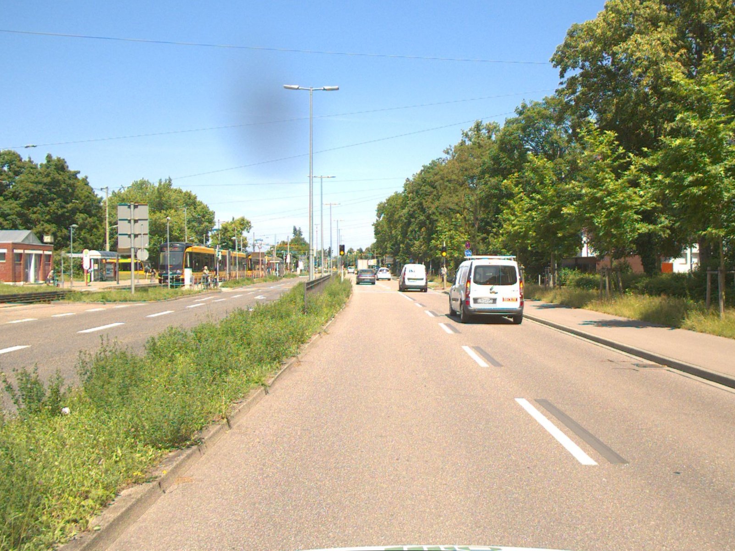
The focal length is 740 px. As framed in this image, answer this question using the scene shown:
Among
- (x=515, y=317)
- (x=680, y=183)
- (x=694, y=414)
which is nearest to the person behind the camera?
(x=694, y=414)

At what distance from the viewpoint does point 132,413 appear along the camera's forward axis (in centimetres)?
631

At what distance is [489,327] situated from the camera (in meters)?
19.3

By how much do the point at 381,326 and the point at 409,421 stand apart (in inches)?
460

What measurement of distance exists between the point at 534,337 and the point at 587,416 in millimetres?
9100

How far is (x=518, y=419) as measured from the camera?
298 inches

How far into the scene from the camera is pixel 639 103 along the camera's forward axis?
95.5 feet

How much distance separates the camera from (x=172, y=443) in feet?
19.4

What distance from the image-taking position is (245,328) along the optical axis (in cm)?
1227

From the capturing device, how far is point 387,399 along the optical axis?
28.7ft

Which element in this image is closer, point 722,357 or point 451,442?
point 451,442

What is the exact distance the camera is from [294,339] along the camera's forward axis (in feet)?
43.8

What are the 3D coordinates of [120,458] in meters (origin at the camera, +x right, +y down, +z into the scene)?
(-1.77, 1.26, 5.42)

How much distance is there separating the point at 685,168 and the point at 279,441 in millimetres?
12873

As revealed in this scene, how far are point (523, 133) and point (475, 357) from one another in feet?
140

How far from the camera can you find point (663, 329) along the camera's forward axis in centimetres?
1702

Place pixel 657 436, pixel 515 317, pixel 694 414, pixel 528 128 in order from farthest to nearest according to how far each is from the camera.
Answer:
pixel 528 128 → pixel 515 317 → pixel 694 414 → pixel 657 436

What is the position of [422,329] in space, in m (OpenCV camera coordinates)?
(1.37, 1.28, 18.52)

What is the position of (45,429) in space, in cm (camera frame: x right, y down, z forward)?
(-259, 118, 611)

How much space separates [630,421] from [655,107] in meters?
24.4

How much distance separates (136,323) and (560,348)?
12.3m

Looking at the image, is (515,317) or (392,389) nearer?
(392,389)

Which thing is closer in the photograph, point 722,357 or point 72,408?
point 72,408
